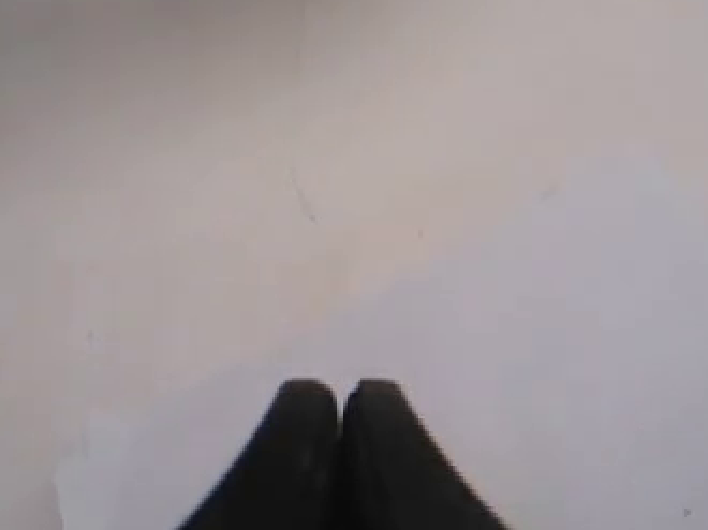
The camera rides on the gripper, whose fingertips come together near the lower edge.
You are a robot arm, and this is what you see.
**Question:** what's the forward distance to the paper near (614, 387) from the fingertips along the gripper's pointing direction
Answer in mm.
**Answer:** 175 millimetres

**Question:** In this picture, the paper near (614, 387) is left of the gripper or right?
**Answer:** right

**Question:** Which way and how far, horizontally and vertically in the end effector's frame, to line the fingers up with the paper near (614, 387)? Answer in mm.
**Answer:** 86 millimetres to the right, 84 millimetres down

